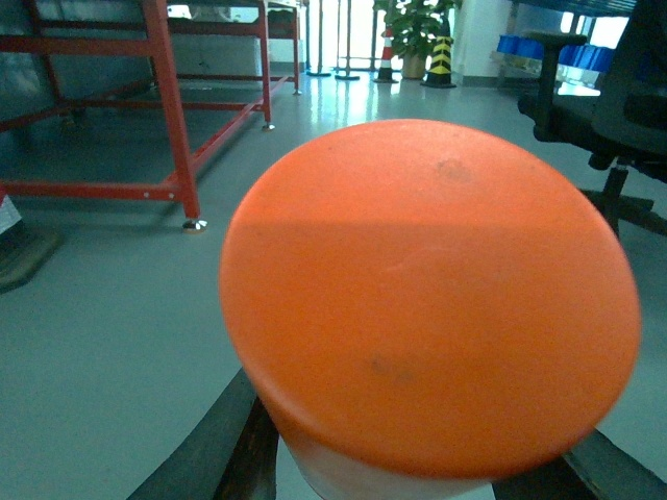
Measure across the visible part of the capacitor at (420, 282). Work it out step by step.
Physical size: about 6.1 cm
Endpoints: (343, 128), (515, 473)
Size in pixels = sqrt((515 - 343)^2 + (473 - 128)^2) = 385 px
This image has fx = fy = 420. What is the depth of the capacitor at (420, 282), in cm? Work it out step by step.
Depth = focal length * physical size / size in pixels = 420 * 6.1 / 385 = 6.7 cm
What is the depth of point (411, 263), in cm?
6.9
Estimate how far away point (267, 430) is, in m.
0.08
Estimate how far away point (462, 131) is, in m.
0.07
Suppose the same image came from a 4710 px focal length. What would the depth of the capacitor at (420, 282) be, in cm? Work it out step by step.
Depth = focal length * physical size / size in pixels = 4710 * 6.1 / 385 = 74.6 cm
